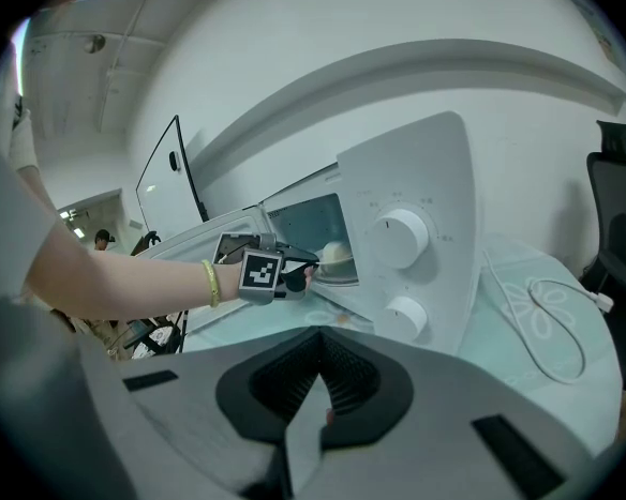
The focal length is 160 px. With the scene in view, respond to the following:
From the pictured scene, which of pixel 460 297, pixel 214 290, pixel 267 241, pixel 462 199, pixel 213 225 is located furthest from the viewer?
pixel 213 225

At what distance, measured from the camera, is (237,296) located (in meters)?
0.214

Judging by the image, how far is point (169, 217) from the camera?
37.48 inches

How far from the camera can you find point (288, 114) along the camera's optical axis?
68.0 cm

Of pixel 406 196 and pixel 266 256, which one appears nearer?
pixel 406 196

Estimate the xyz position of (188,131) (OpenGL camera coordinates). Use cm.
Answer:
(-85.6, 79.6, -78.4)

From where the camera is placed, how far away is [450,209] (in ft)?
0.238

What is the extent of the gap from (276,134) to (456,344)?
1014mm

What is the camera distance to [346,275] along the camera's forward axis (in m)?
0.336

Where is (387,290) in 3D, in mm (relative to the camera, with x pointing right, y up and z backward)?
(70, -39, -142)

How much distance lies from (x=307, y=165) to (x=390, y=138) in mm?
777

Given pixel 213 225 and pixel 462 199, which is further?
pixel 213 225

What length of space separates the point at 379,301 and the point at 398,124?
0.757 meters

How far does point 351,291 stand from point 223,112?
105.5cm

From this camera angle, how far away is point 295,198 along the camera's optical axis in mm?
270

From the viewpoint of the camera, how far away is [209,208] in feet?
3.842

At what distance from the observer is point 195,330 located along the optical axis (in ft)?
1.265

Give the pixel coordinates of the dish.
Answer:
(338, 271)
